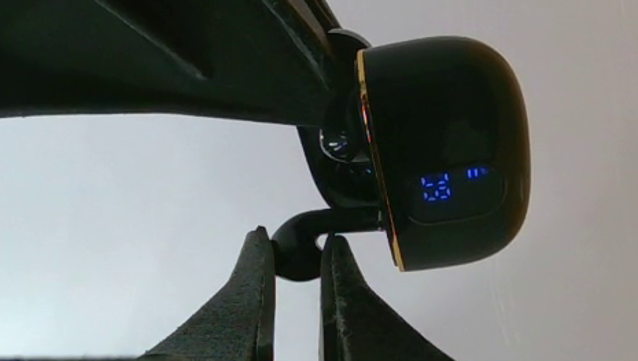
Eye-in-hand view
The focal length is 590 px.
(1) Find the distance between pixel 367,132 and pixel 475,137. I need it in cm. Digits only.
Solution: 2.4
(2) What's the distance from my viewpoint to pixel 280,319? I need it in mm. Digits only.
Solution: 89
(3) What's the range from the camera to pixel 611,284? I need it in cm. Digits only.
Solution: 60.7
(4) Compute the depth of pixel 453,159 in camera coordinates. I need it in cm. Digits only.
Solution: 11.4
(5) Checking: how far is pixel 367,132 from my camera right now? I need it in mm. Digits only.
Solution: 127
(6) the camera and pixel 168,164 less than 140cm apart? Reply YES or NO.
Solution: YES
